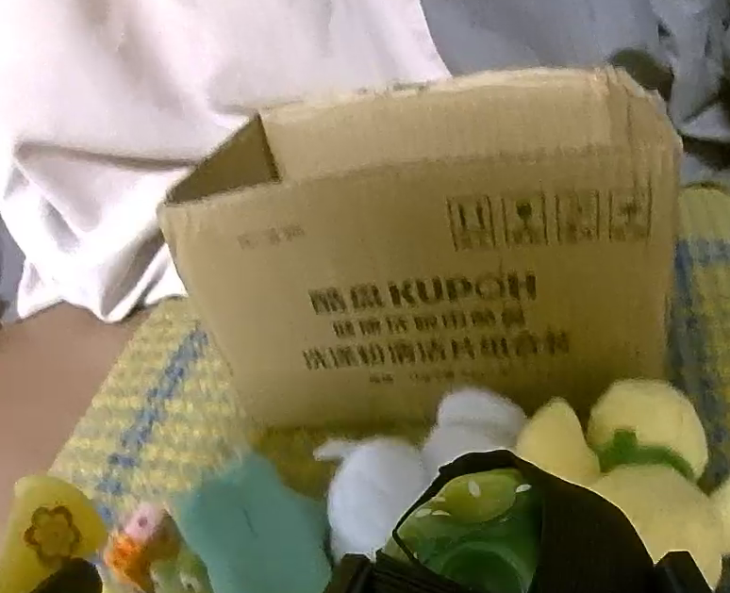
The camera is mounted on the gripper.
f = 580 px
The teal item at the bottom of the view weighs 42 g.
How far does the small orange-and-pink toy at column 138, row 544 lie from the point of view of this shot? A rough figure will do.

about 252 mm

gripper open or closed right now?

Looks open, around a green object.

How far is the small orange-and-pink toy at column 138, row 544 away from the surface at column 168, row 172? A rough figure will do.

about 357 mm

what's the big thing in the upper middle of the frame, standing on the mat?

It's an open cardboard box with printed text on the front.

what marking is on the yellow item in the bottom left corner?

It has a brown-orange flower shape on it.

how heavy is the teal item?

42 g

